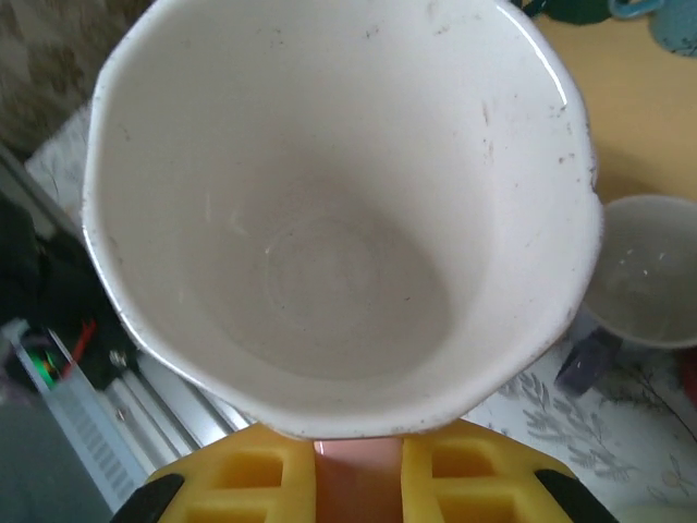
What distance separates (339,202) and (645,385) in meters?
0.264

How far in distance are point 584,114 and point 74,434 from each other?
1.521ft

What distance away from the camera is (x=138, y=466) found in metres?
0.352

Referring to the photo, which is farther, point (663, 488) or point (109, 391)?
point (109, 391)

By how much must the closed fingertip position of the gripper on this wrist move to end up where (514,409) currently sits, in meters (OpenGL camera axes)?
(0.112, -0.067, -0.201)

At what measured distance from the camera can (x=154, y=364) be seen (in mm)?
384

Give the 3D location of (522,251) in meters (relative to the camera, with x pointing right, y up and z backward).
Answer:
(0.032, 0.002, -0.079)

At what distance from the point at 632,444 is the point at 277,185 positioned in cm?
28.4

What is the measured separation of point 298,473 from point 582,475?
0.280 m

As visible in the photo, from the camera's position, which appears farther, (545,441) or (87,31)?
(87,31)

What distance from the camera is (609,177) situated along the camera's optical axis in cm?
33.3

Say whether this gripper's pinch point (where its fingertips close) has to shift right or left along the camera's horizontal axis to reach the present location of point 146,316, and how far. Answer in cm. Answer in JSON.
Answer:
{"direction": "left", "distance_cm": 3.2}

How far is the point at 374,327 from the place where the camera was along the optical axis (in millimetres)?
128

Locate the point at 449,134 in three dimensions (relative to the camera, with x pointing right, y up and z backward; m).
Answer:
(0.023, 0.030, -0.102)

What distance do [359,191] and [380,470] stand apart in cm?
8.3

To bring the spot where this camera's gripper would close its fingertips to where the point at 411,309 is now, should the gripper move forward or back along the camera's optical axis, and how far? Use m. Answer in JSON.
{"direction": "forward", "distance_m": 0.027}

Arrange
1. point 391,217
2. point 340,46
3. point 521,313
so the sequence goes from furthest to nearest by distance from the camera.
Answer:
point 391,217 > point 340,46 > point 521,313

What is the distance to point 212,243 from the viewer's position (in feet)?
0.358

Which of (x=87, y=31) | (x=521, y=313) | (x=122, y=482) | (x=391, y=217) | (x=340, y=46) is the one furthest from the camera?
(x=87, y=31)

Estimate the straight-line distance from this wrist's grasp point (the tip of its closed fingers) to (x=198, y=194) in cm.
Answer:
6.5

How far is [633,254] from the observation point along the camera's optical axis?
27.4 cm

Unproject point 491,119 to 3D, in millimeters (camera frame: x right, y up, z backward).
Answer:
(29, 29, -88)

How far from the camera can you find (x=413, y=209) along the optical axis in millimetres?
124

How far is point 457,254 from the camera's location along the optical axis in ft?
0.354

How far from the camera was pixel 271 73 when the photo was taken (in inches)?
3.88

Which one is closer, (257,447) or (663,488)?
(257,447)

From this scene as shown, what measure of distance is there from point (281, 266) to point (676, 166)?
33.7 centimetres
